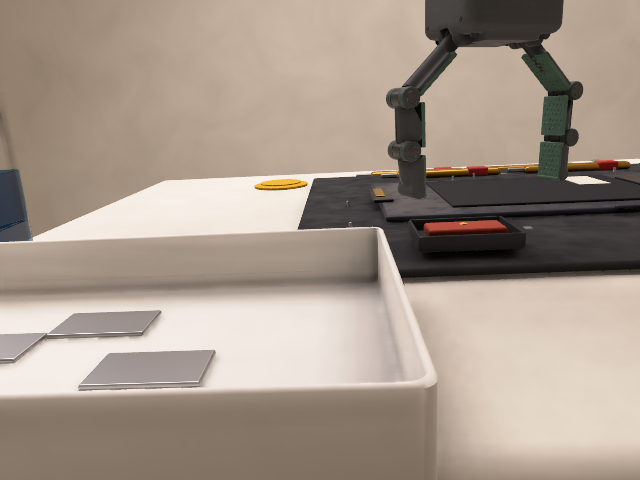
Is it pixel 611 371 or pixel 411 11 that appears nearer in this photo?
pixel 611 371

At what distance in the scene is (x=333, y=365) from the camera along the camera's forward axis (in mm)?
259

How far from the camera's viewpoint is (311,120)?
2.91 m

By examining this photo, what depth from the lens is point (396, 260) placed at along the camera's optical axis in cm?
43.7

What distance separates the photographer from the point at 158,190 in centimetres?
99.0

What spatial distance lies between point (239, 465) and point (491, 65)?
9.812 feet

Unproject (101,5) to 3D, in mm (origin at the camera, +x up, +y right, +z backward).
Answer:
(1279, -1192, -2791)

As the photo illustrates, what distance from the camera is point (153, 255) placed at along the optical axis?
0.38 meters

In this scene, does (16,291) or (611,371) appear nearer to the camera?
(611,371)

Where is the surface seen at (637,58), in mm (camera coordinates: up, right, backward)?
(983, 1720, -2772)

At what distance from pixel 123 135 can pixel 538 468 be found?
3.10 meters

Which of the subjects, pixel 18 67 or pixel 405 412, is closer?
pixel 405 412

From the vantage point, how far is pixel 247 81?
2867mm

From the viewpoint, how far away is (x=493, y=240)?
429 mm

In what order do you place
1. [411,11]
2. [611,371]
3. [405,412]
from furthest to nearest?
[411,11] → [611,371] → [405,412]

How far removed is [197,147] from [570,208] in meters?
2.65

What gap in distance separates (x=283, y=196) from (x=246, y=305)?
516mm

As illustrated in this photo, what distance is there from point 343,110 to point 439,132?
0.56 metres

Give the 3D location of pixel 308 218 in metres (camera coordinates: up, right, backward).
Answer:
(0.026, -0.014, -0.621)

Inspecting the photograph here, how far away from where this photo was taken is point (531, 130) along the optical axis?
2885 millimetres

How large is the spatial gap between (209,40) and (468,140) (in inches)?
61.05

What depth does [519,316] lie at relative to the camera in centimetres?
33.7

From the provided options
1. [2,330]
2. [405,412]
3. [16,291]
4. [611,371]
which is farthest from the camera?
[16,291]
